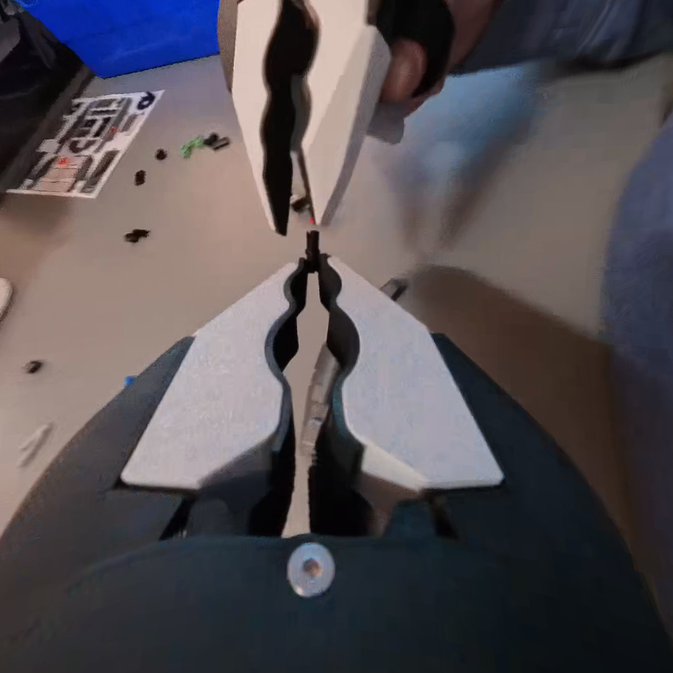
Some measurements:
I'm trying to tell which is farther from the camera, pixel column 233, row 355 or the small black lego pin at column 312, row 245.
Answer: the small black lego pin at column 312, row 245
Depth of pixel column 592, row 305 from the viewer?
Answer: Approximately 19.5cm.
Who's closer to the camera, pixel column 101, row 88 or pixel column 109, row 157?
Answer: Pixel column 109, row 157 is closest.
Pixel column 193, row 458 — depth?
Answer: Roughly 6.8cm from the viewpoint.
